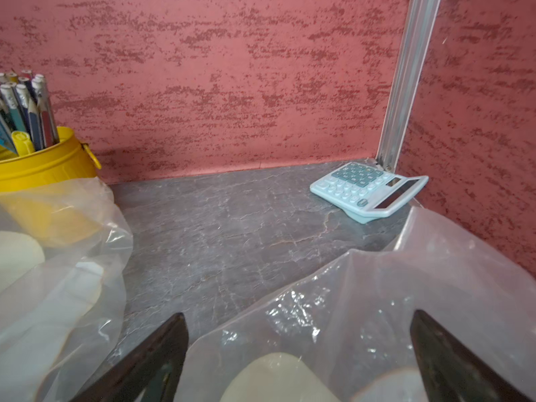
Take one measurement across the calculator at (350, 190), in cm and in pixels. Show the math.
True size ~ 15.1 cm
Opposite edges: (311, 183), (407, 202)
Size in pixels = sqrt((407 - 311)**2 + (202 - 183)**2) = 98 px
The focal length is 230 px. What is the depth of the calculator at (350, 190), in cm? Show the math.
Distance from the camera = focal length * true size / size in pixels = 230 * 15.1 / 98 = 35.4 cm
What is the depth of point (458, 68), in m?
0.32
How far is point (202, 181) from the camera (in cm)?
41.5
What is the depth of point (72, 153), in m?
0.27
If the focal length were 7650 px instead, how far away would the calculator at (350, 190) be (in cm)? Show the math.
Distance from the camera = focal length * true size / size in pixels = 7650 * 15.1 / 98 = 1178.7 cm
